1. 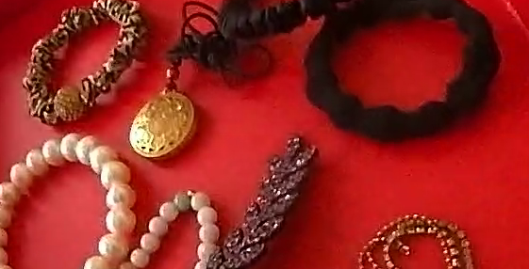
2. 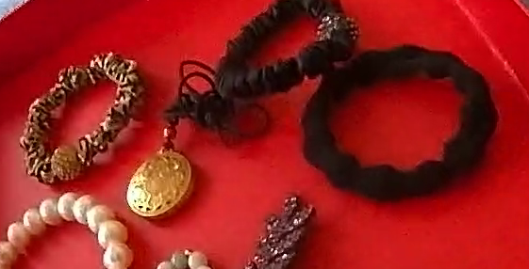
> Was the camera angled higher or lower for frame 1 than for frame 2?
lower
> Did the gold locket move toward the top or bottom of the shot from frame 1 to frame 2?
bottom
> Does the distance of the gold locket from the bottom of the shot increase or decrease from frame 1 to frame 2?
decrease
